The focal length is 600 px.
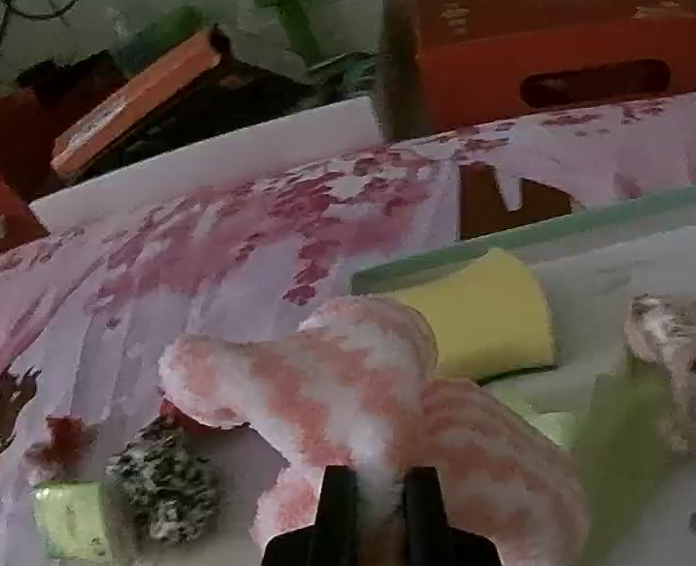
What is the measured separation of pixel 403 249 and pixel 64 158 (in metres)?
0.385

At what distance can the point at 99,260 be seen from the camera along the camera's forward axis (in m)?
0.530

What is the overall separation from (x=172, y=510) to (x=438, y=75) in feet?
1.412

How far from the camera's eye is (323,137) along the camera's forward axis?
0.527 meters

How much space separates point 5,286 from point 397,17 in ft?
1.752

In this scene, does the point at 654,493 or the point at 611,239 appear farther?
the point at 611,239

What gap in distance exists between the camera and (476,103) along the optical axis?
534 millimetres

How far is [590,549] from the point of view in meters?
0.225

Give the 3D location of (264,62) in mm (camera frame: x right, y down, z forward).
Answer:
(-82, -217, 556)

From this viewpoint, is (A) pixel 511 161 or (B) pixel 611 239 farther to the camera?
(A) pixel 511 161

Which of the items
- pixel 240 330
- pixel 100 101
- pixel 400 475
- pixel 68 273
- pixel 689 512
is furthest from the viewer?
pixel 100 101

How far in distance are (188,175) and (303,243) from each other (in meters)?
0.187

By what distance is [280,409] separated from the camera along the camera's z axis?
123 mm

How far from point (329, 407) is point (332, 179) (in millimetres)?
390

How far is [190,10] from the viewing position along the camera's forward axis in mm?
701

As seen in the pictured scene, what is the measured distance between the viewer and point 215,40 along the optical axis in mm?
482

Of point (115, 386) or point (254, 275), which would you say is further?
point (254, 275)

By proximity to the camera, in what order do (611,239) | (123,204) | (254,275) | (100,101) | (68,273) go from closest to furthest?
1. (611,239)
2. (254,275)
3. (68,273)
4. (123,204)
5. (100,101)

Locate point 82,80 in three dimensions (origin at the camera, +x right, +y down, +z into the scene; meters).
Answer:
(-0.363, -0.281, 0.728)

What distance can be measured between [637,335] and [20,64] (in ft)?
3.004

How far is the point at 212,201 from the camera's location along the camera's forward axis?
1.756 ft

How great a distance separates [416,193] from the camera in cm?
44.4

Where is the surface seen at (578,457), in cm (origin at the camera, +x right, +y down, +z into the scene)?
(9.7, 7.3, 23.1)
